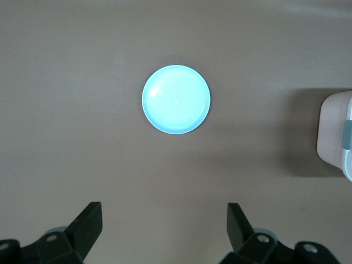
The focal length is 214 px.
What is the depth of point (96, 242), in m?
0.652
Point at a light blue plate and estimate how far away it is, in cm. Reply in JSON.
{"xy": [176, 99], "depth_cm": 59.0}
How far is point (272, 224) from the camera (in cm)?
64.6
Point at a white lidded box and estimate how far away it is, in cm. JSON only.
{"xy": [335, 135], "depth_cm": 51.8}
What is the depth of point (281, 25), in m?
0.571
